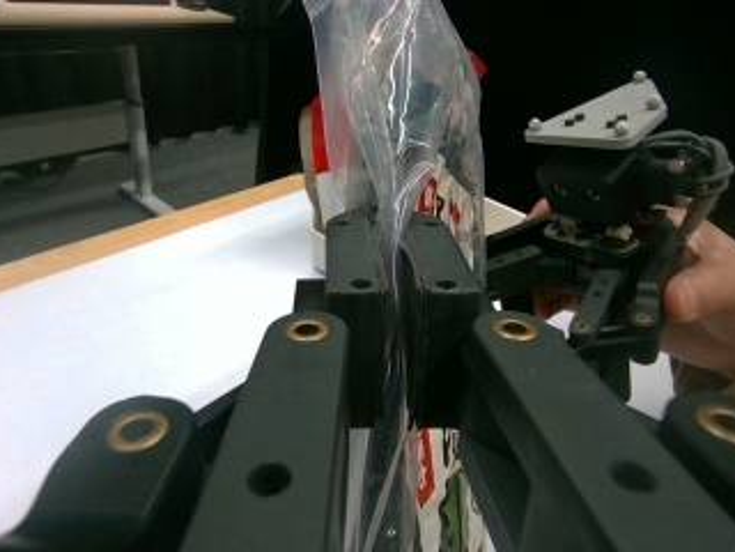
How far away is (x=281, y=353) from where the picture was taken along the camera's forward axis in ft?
0.233

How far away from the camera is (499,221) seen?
17.43 inches

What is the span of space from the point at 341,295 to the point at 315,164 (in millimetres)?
377

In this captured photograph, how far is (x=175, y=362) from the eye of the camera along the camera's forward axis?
39.3 centimetres

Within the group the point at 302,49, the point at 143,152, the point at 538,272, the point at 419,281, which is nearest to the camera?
the point at 419,281

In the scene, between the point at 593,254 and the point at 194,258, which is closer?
the point at 593,254

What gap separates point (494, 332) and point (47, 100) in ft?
7.430

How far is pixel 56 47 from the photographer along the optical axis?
1085mm

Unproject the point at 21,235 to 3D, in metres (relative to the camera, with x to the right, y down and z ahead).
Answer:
(-1.174, -0.137, 1.645)

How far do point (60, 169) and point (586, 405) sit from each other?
2.485m

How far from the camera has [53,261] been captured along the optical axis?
498mm

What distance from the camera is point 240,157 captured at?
2.453 m

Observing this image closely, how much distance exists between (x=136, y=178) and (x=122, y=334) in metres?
1.686

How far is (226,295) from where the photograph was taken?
1.565 ft

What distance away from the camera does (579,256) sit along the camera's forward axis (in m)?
0.242

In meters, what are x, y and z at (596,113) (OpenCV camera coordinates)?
(0.108, -0.077, 0.238)

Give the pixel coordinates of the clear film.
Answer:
[412,139]

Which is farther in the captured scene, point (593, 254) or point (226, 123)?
point (226, 123)
